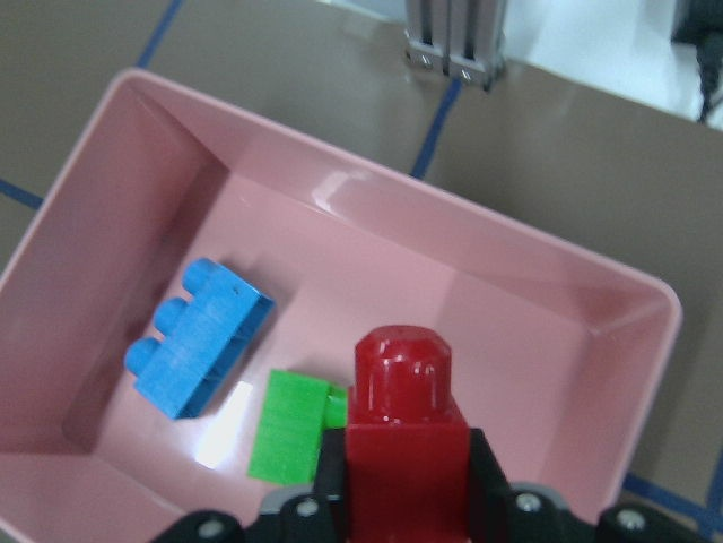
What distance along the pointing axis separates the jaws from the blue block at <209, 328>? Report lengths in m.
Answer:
Roughly 0.176 m ahead of the tips.
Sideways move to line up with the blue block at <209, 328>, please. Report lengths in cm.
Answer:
Roughly 11.1 cm left for the blue block at <209, 328>.
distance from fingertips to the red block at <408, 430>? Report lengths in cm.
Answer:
The red block at <408, 430> is 2.9 cm away.
